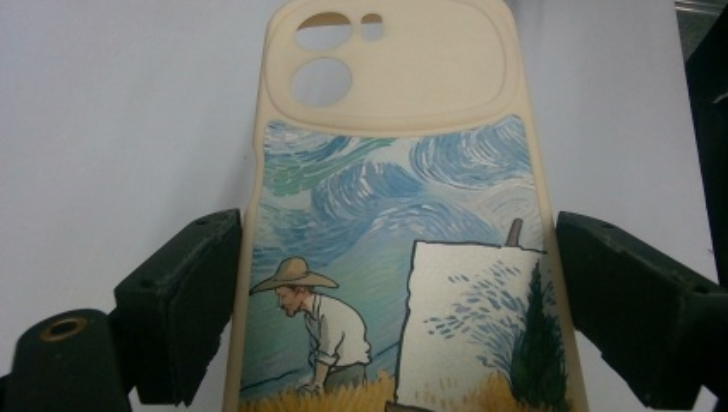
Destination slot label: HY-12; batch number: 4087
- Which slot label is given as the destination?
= The destination slot label is HY-12.
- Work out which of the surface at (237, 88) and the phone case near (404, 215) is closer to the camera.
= phone case near (404, 215)
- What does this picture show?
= A cream phone case with a painted design lies on a pale surface between the two dark jaws of a gripper.
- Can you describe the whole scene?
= A cream phone case lies on a plain whitish surface, with a black gripper jaw on either side of it. Its printed artwork shows a man in a straw hat beside a canvas, under a swirling blue sky. Some dark shapes are visible at the right edge of the view.
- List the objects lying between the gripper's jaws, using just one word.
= Case
